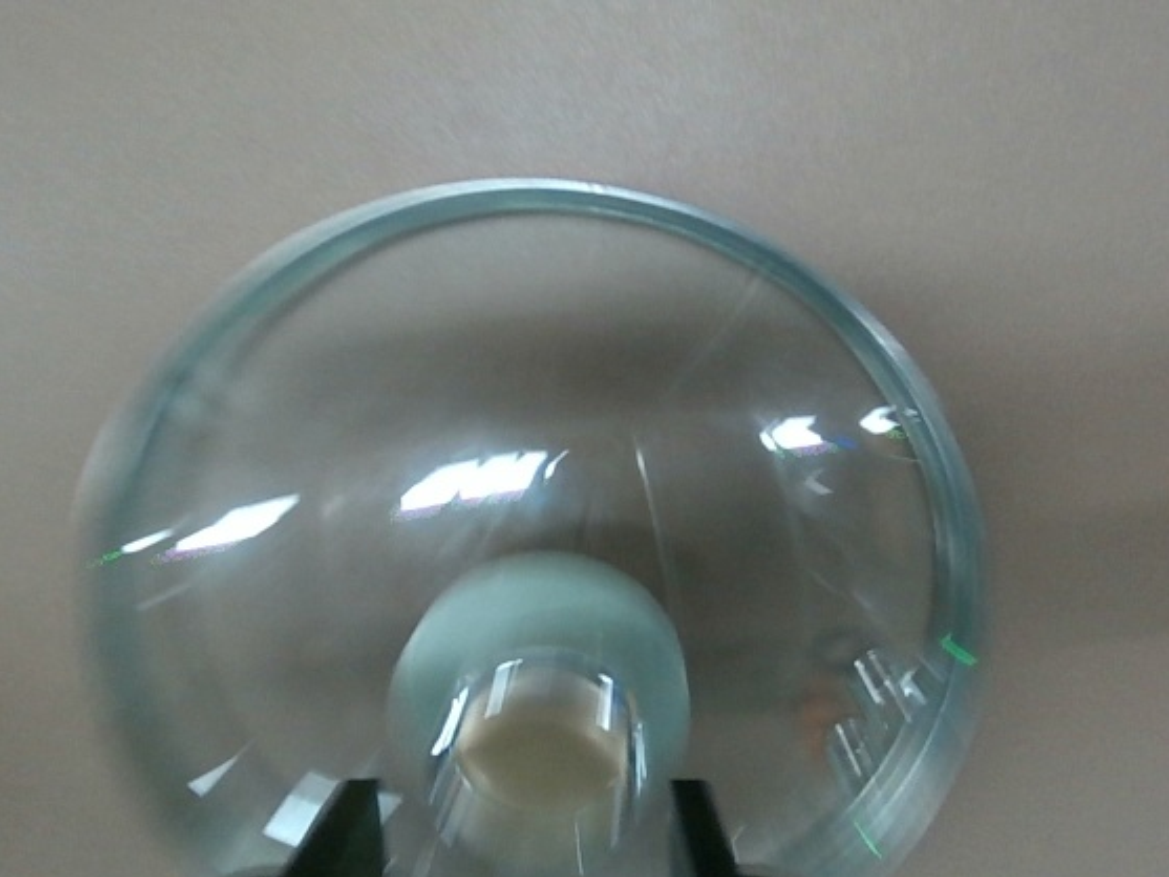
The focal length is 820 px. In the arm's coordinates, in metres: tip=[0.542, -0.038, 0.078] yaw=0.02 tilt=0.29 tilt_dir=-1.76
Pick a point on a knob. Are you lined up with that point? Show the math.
Knob: pixel (548, 735)
Going straight down, the gripper lands at: (524, 820)
Error right in the picture: about 0.004 m
Error up in the picture: about 0.015 m
Picture right, in the arm's axes = (cos(yaw), sin(yaw)) = (cos(0.02), sin(0.02)) = (1.000, 0.020)
Picture up, in the arm's axes = (-sin(yaw), cos(yaw)) = (-0.020, 1.000)
Move = error right * picture right + error up * picture up = 0.004 * (1.000, 0.020) + 0.015 * (-0.020, 1.000) = (0.004, 0.015) m
Goal = tip + move = (0.542, -0.038) + (0.004, 0.015) = (0.546, -0.023) m
Length of the move = sqrt(0.004^2 + 0.015^2) = 0.016 m
Lined up (within 0.02 m)? 0.016 < 0.02, so yes
